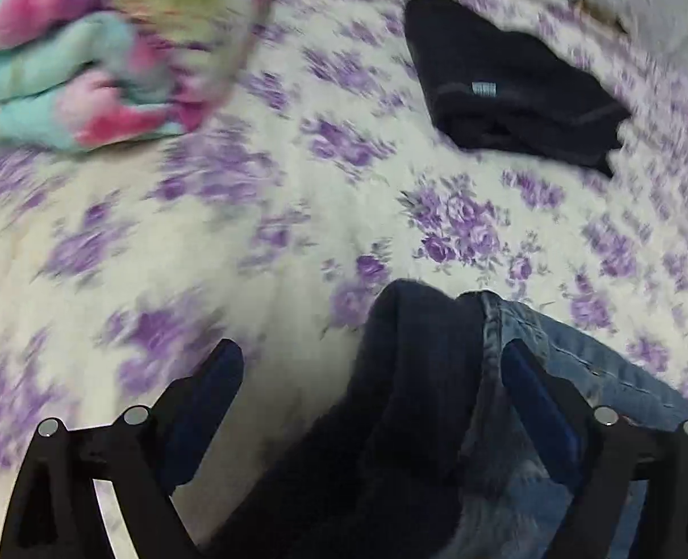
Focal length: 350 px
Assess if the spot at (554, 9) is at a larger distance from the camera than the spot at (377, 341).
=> Yep.
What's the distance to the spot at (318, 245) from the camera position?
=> 172 mm.
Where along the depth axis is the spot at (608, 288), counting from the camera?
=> 210 mm.
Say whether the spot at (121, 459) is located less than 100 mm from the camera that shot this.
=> Yep.
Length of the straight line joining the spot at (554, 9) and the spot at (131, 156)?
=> 581 mm.
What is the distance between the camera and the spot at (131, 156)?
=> 162 mm.
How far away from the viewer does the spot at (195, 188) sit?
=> 155 mm.
